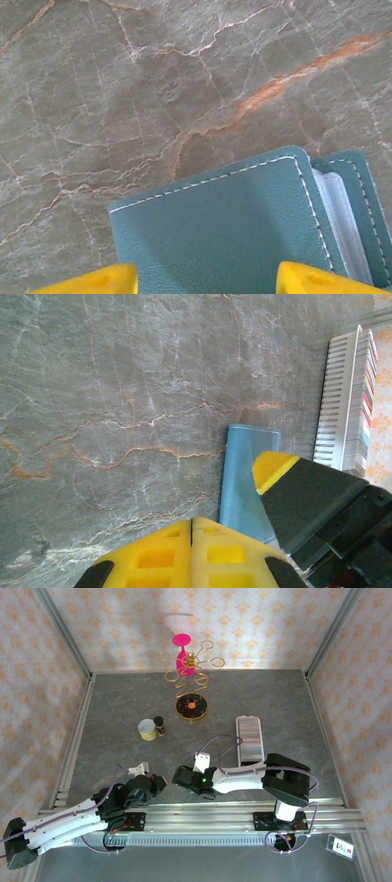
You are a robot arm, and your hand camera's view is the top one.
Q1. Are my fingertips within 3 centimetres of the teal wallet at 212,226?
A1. yes

